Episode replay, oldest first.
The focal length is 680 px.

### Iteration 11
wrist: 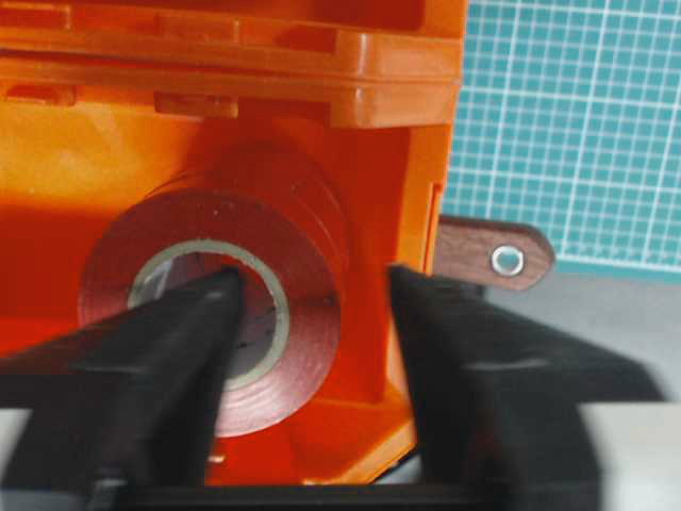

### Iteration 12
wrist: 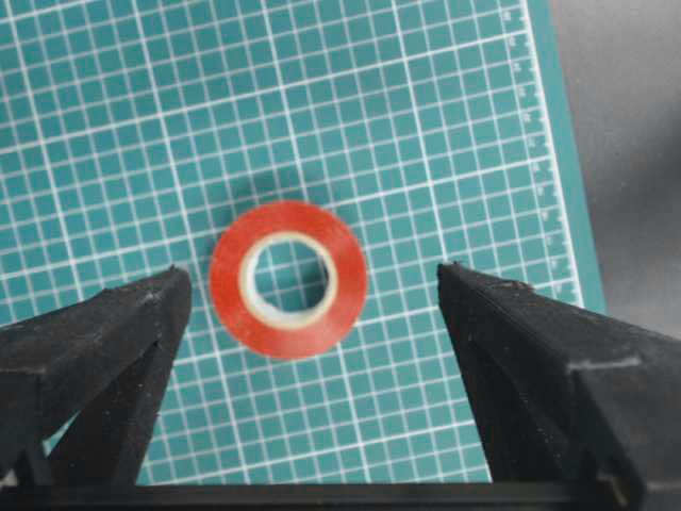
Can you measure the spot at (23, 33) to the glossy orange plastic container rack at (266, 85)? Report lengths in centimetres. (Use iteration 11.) 5.1 centimeters

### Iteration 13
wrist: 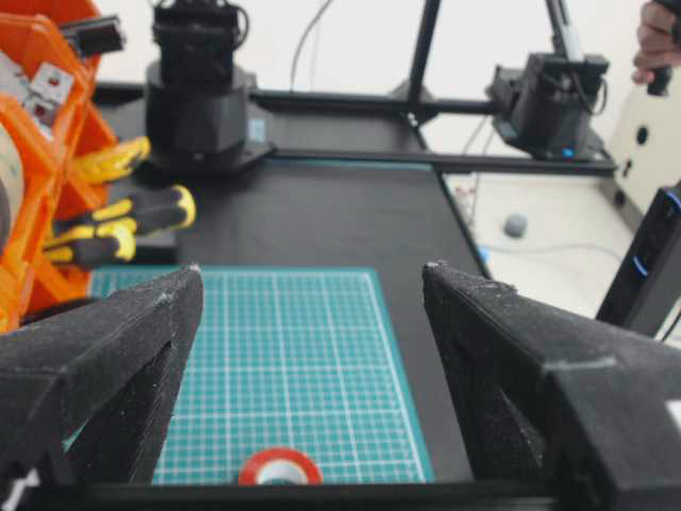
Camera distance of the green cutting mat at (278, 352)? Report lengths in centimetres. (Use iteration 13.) 61.3 centimeters
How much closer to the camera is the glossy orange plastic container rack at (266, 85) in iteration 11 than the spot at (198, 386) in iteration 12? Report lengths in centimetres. 14.2 centimeters
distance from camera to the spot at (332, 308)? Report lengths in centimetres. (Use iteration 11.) 14.8 centimeters
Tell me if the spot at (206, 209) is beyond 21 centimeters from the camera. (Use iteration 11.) no
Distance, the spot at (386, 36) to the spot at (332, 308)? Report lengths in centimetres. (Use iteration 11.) 5.9 centimeters
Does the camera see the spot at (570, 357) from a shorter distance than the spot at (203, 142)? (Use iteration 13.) yes
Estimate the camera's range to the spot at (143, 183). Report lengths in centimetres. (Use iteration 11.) 21.8 centimeters
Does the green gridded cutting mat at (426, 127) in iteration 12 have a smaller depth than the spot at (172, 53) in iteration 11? no
